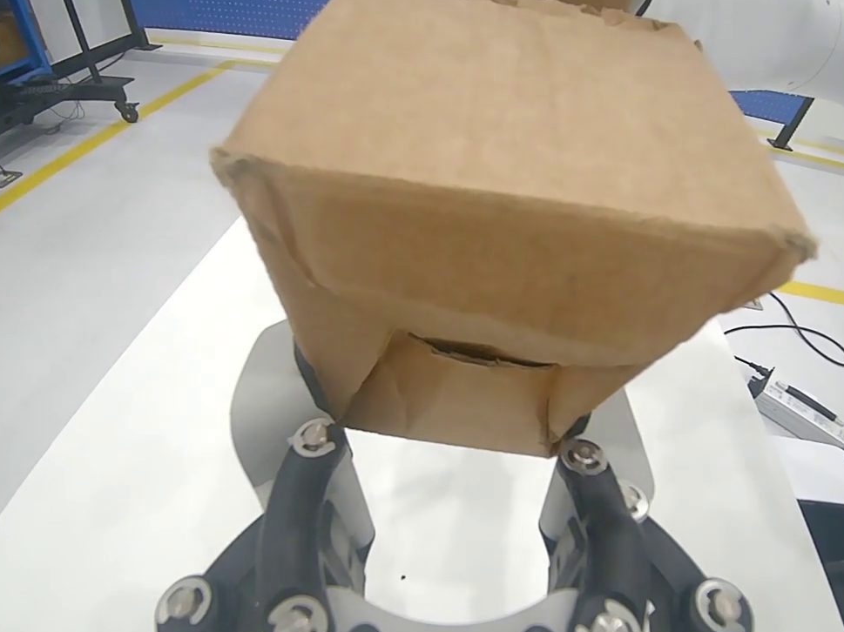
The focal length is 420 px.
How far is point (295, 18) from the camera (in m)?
2.53
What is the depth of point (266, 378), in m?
0.09
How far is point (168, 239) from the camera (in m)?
1.38
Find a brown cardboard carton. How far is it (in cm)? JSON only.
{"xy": [493, 203], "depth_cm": 5.3}
